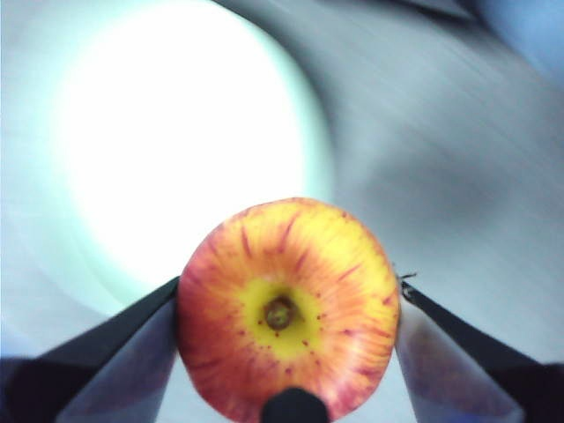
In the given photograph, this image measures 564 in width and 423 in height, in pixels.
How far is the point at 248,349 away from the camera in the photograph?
10.4 centimetres

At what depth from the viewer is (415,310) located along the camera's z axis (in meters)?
0.108

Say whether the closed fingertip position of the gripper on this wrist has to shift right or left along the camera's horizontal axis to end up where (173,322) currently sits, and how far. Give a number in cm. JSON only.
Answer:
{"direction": "left", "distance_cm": 3.3}

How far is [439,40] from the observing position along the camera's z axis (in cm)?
22.2

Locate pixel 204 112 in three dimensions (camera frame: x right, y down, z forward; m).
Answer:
(-0.055, -0.064, 0.262)

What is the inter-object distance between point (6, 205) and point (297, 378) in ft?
1.030

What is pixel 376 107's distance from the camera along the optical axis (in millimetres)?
233

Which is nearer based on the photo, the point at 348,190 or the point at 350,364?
the point at 350,364

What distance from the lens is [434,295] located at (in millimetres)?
224

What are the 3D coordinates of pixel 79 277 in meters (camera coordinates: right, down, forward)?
(-0.155, 0.050, 0.296)

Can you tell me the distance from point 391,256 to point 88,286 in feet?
0.718

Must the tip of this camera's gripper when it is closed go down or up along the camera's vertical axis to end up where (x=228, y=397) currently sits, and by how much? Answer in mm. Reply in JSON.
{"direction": "down", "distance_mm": 23}

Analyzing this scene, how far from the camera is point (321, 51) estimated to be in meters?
0.241

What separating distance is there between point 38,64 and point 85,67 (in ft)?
0.204

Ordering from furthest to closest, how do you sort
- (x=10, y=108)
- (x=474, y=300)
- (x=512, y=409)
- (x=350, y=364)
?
(x=10, y=108)
(x=474, y=300)
(x=350, y=364)
(x=512, y=409)

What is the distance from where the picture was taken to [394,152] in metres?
0.231

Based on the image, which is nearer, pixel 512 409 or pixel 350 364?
pixel 512 409

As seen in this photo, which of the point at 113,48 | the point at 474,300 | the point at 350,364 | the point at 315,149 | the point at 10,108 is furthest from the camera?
the point at 10,108

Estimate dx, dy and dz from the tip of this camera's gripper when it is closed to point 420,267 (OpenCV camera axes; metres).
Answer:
(0.075, 0.007, 0.093)

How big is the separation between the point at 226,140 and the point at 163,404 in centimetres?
18.7

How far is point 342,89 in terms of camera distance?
0.782 ft

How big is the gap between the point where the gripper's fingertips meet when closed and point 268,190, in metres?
0.119

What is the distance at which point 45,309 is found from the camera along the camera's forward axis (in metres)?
0.306

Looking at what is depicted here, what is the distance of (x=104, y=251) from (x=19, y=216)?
95 mm

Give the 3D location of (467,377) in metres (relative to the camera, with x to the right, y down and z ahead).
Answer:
(0.038, 0.036, 0.086)

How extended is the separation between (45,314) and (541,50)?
0.355m

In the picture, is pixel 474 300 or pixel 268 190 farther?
pixel 268 190
